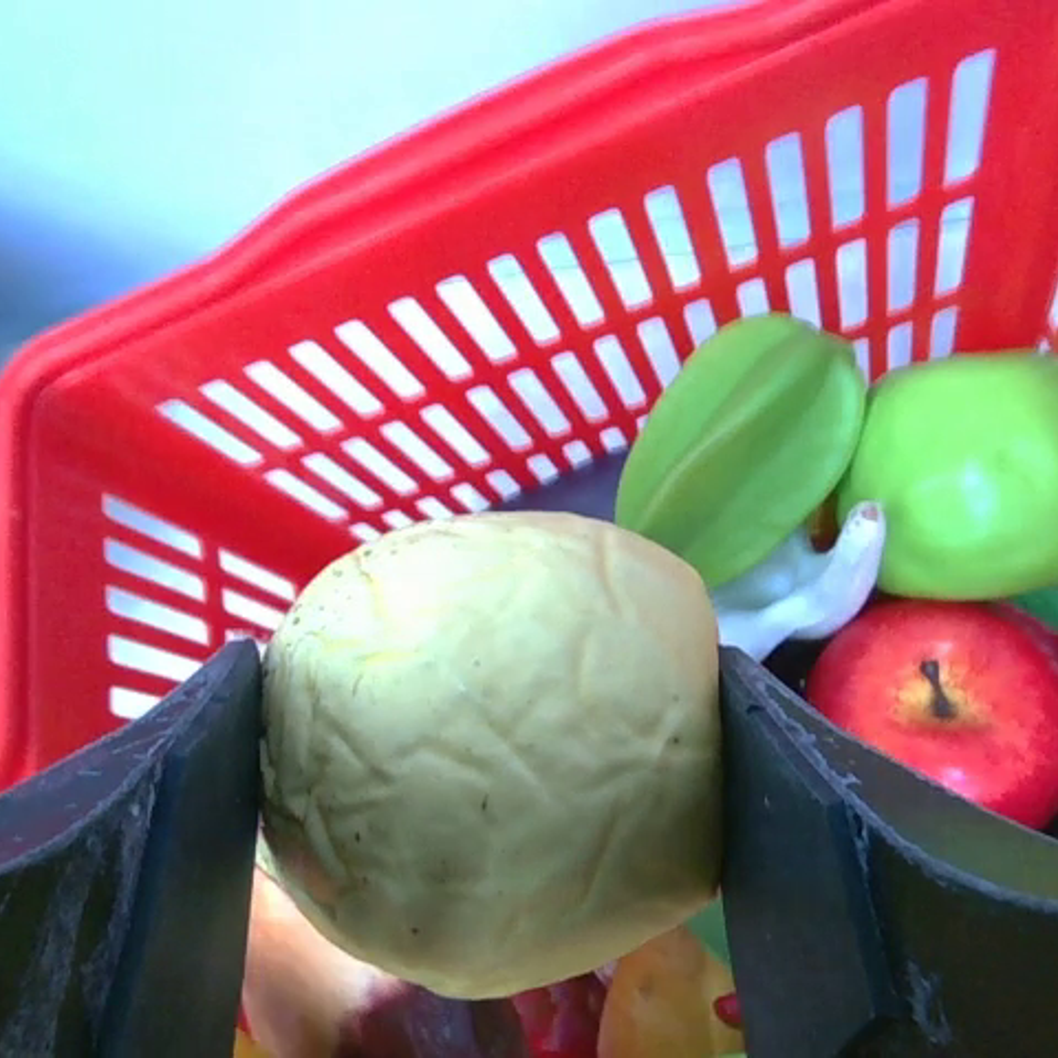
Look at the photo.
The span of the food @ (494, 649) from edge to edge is 6.0 centimetres.
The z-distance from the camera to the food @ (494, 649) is 11.7 centimetres.
